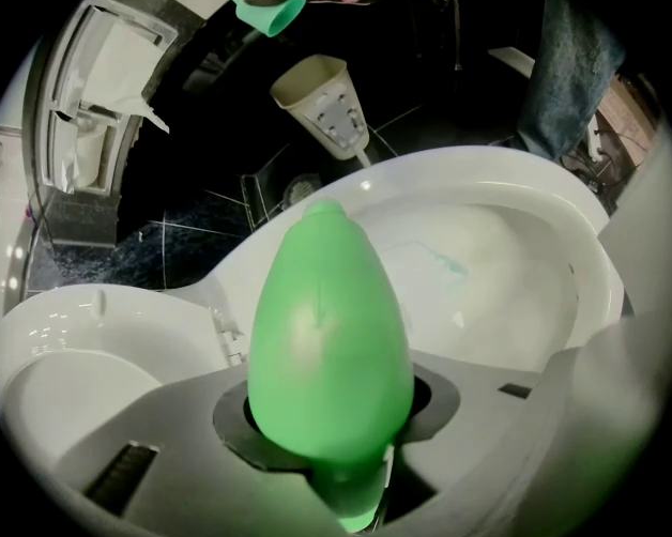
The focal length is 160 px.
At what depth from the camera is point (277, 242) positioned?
0.186 meters

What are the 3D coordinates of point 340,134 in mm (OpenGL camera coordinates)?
(9, 228, -225)

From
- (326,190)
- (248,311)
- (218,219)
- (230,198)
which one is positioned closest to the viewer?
(326,190)

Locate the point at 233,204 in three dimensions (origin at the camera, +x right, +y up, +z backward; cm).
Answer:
(-51.6, 32.1, -70.0)

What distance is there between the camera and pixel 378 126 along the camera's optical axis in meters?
0.526

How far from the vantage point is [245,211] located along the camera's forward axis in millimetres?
763

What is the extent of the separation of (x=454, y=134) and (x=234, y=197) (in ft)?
3.406

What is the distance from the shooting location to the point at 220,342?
174mm

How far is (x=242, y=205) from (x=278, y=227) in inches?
30.13

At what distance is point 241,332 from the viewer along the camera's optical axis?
20.6 cm

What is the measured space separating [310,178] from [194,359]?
2.427ft

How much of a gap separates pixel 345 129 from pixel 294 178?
557 mm

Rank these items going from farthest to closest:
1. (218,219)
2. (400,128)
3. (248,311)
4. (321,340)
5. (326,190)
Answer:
(218,219)
(400,128)
(248,311)
(326,190)
(321,340)

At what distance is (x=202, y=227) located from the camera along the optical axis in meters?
0.507

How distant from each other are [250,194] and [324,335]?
3.301 ft

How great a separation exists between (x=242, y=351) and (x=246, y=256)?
0.447ft

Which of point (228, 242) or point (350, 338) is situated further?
point (228, 242)

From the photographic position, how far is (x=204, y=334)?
158 millimetres

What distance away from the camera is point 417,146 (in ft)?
1.550

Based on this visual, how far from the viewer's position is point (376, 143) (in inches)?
20.85

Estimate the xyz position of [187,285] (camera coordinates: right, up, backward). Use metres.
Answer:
(-0.454, -0.054, -0.389)

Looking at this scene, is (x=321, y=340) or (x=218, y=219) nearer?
(x=321, y=340)

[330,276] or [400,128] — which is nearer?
[330,276]
